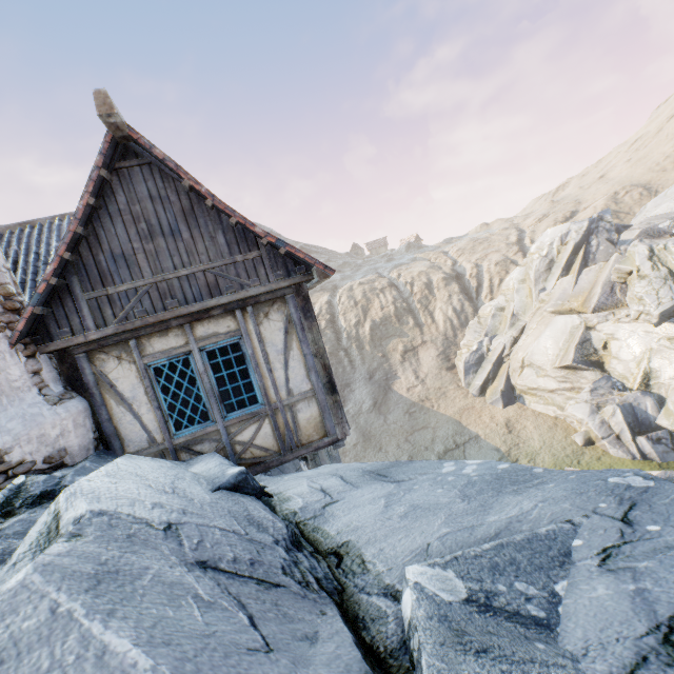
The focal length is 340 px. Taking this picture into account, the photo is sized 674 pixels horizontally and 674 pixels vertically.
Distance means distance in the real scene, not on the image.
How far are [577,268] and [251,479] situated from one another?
1150 inches

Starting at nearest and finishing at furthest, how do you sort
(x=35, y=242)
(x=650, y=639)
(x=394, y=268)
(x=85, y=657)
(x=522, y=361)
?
(x=85, y=657)
(x=650, y=639)
(x=35, y=242)
(x=522, y=361)
(x=394, y=268)

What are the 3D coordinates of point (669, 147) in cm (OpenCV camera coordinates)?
(4166, -2370, 4225)

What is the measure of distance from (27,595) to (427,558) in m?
2.69

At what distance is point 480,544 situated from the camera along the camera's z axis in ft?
9.08

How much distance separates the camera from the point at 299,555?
311 centimetres

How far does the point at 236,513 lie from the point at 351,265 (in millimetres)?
71222

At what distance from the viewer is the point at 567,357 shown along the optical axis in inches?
876

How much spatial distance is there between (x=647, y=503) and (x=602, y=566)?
886 millimetres

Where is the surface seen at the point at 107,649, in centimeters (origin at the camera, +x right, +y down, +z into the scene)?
(-114, 155, 167)

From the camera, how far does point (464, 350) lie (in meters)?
30.7

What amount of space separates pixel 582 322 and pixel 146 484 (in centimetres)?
2670

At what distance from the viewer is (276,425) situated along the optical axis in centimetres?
605

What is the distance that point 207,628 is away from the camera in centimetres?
197

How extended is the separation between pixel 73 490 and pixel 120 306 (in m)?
3.05

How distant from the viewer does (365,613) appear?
2.61m

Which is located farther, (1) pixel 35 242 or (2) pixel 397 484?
(1) pixel 35 242

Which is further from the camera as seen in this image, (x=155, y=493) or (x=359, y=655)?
(x=155, y=493)

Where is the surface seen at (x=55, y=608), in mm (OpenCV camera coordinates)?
(-1537, 1480, 1839)

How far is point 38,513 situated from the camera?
352cm

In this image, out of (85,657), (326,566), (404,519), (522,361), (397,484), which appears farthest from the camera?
(522,361)

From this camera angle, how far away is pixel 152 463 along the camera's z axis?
4.34 metres

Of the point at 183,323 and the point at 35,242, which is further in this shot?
the point at 35,242
